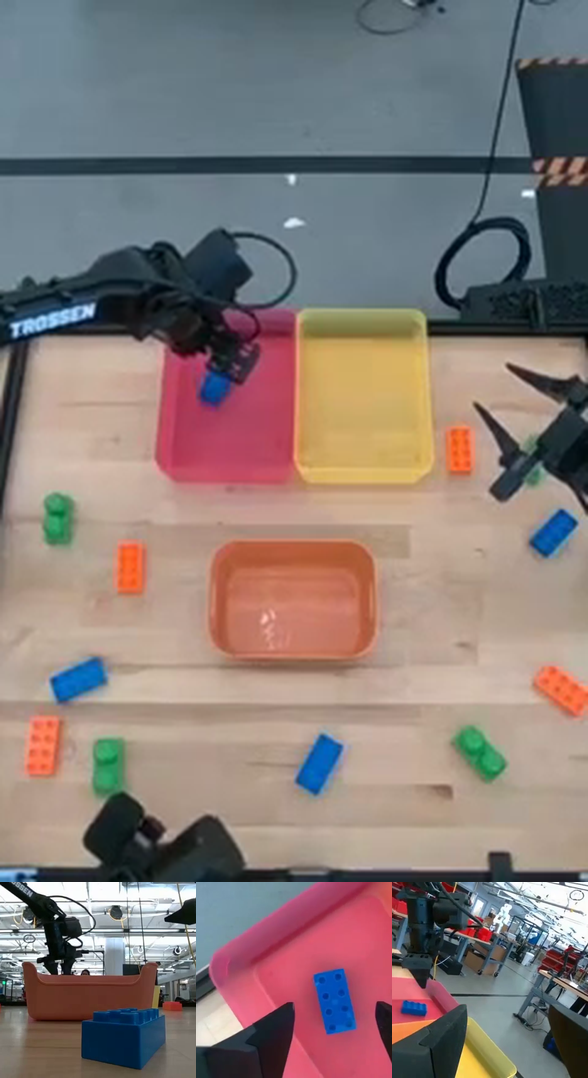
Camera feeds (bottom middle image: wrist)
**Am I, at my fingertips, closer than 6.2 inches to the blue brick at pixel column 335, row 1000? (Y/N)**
Y

